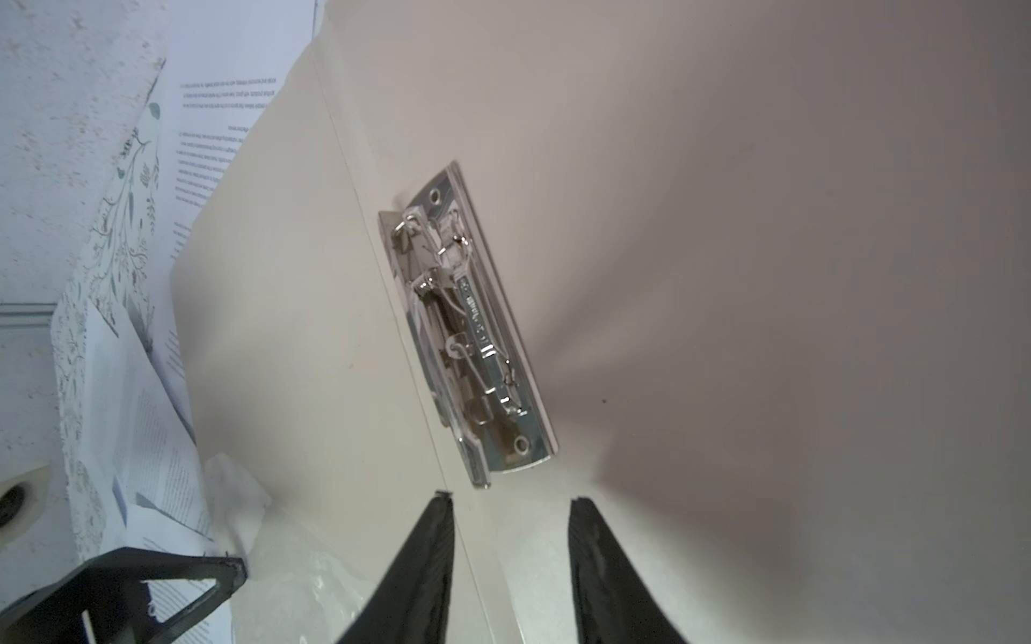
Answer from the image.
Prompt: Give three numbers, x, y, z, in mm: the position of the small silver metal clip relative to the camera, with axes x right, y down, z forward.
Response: (-24, -12, 132)

